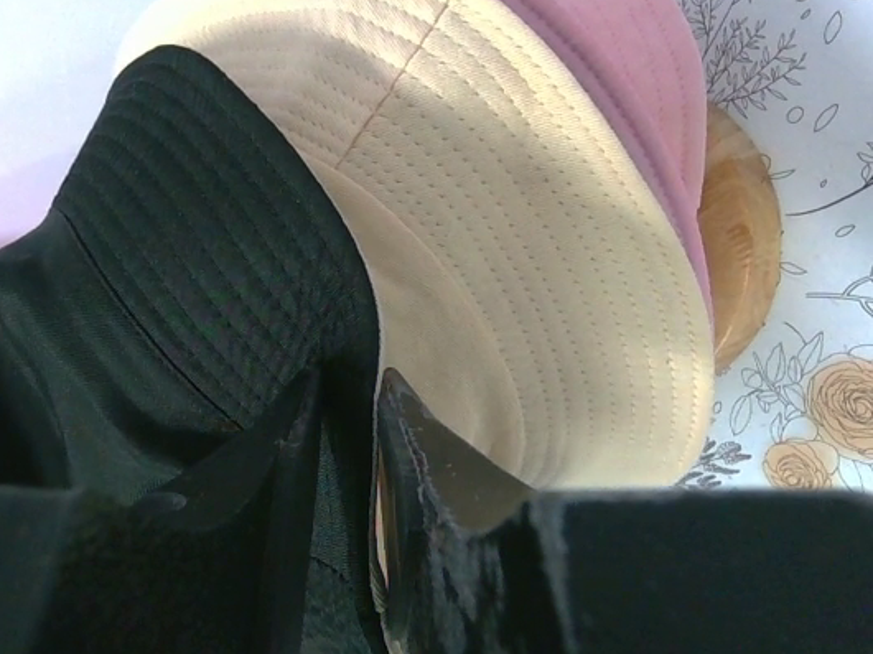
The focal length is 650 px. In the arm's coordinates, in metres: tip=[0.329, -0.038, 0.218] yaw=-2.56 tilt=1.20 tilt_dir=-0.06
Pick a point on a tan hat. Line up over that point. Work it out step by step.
Tan hat: pixel (546, 317)
Spot straight below the gripper: (444, 357)
Gap right in the image: about 0.004 m
Gap up in the image: about 0.008 m
Image right, in the arm's axes = (cos(yaw), sin(yaw)) = (cos(-2.56), sin(-2.56)) = (-0.836, -0.549)
Image up, in the arm's axes = (-sin(yaw), cos(yaw)) = (0.549, -0.836)
Move = gap right * image right + gap up * image up = 0.004 * (-0.836, -0.549) + 0.008 * (0.549, -0.836) = (0.001, -0.009) m
Target = tip + move = (0.329, -0.038) + (0.001, -0.009) = (0.330, -0.047) m
Distance to move = sqrt(0.001^2 + (-0.009)^2) = 0.009 m
Lined up to begin with (within 0.02 m)? 0.009 < 0.02, so yes
